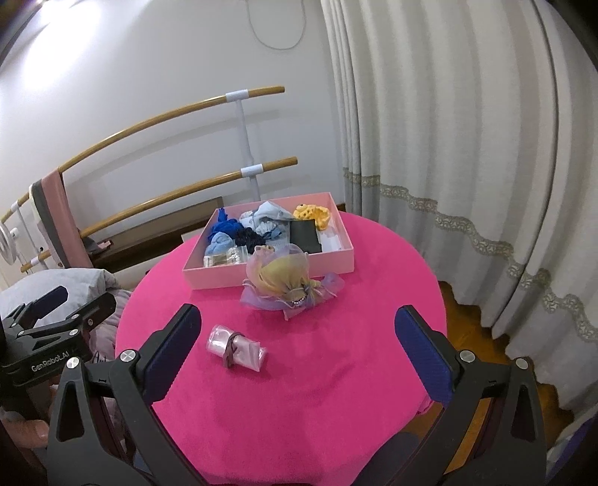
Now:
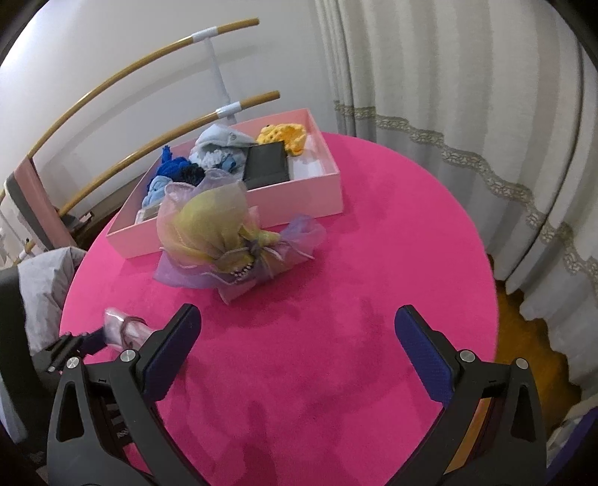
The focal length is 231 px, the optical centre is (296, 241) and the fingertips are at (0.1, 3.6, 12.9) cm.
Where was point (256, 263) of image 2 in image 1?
[307, 296]
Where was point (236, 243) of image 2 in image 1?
[297, 285]
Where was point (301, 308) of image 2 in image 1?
[330, 324]
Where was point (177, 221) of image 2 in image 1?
[264, 270]
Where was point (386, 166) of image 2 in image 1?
[384, 243]
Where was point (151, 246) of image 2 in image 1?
[222, 283]
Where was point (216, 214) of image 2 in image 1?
[291, 268]
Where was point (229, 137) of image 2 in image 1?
[278, 213]
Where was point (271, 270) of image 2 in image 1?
[315, 301]
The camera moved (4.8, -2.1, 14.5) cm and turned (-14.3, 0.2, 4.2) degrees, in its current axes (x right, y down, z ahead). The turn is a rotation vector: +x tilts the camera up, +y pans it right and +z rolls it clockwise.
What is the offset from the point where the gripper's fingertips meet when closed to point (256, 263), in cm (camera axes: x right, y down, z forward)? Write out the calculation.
Same point in image 1: (307, 296)
Lens distortion: small
Without the rotation = (307, 296) rotated by (14.3, -0.2, -4.2) degrees = (308, 236)
Shift in x = 308 − 256 = 52 px
Pixels from centre = 308 − 296 = 12 px
Depth = (focal length × move right − pixels from centre × move ahead) / shift = (231 × 4.8 − 12 × 14.5) / 52 = (1108.8 − 174) / 52 = 934.8 / 52 = 18.0 cm
Right of the camera = (x − centre x) × depth / focal length = (256 − 296) × 18.0 / 231 = -3.1 cm
Down from the camera = (y − centre y) × depth / focal length = (263 − 241) × 18.0 / 231 = 1.7 cm
Offset = (right, down, depth) − fingertips = (-3.1, 1.7, 18.0) − (0.1, 3.6, 12.9) = (-3.2, -1.9, 5.1) cm
If I closed now, would that point be between the fingertips? no
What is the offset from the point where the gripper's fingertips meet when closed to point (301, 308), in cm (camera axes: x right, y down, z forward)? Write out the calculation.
Same point in image 1: (330, 324)
Lens distortion: small
Without the rotation = (330, 324) rotated by (14.3, -0.2, -4.2) degrees = (331, 261)
Shift in y = 261 − 308 = -47 px
Pixels from centre = 261 − 241 = 20 px
Depth = (focal length × move down − pixels from centre × move ahead) / shift = (231 × (-2.1) − 20 × 14.5) / (-47) = (-485.1 − 290) / (-47) = -775.1 / (-47) = 16.5 cm
Right of the camera = (x − centre x) × depth / focal length = (301 − 296) × 16.5 / 231 = 0.4 cm
Down from the camera = (y − centre y) × depth / focal length = (308 − 241) × 16.5 / 231 = 4.8 cm
Offset = (right, down, depth) − fingertips = (0.4, 4.8, 16.5) − (0.1, 3.6, 12.9) = (0.3, 1.2, 3.6) cm
If I closed now, would that point be between the fingertips? no
